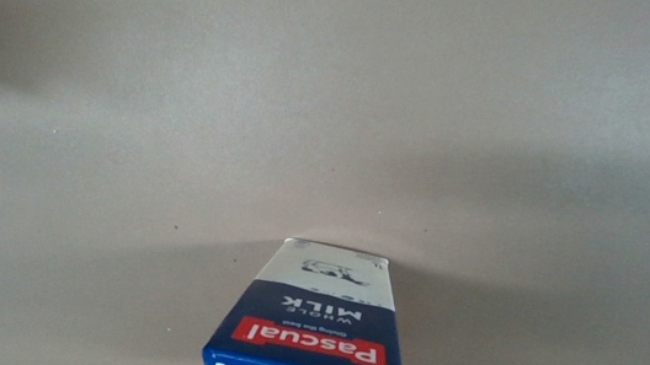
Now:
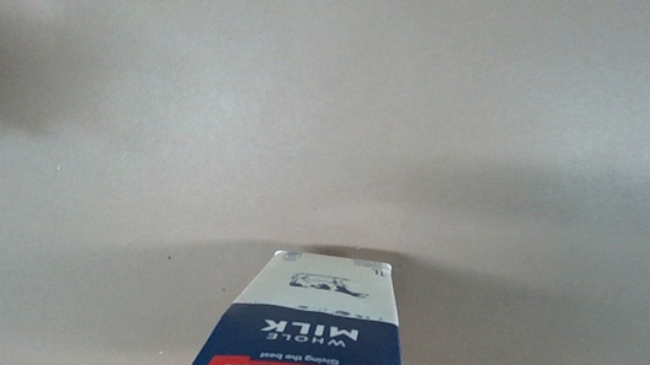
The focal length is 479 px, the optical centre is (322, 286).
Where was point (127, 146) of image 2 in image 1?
[127, 105]
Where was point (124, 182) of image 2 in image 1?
[125, 145]
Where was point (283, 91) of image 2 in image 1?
[296, 40]
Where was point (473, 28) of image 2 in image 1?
out of view
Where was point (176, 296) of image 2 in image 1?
[183, 268]
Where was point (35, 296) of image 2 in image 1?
[33, 271]
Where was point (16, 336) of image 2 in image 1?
[15, 313]
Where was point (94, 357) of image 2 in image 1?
[97, 334]
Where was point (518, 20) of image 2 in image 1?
out of view
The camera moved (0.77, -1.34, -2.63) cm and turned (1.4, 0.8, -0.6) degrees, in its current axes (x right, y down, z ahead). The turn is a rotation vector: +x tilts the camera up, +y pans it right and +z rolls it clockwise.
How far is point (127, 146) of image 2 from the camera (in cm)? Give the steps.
Same point in image 1: (127, 105)
Lens distortion: small
Corrected for the turn = (127, 105) rotated by (-1.4, -0.8, 0.6) degrees = (123, 115)
Disparity in y = 115 - 146 = -31 px
Pixels from centre = 115 - 286 = -171 px
Depth = (focal length * move down - pixels from centre * move ahead) / disparity = (479 * (-1.34) - (-171) * (-2.63)) / (-31) = (-641.86 - 449.73) / (-31) = -1091.59 / (-31) = 35.2 cm
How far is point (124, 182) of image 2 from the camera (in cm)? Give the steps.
Same point in image 1: (125, 145)
Lens distortion: small
Corrected for the turn = (125, 145) rotated by (-1.4, -0.8, 0.6) degrees = (120, 155)
Disparity in y = 155 - 182 = -27 px
Pixels from centre = 155 - 286 = -131 px
Depth = (focal length * move down - pixels from centre * move ahead) / disparity = (479 * (-1.34) - (-131) * (-2.63)) / (-27) = (-641.86 - 344.53) / (-27) = -986.39 / (-27) = 36.5 cm
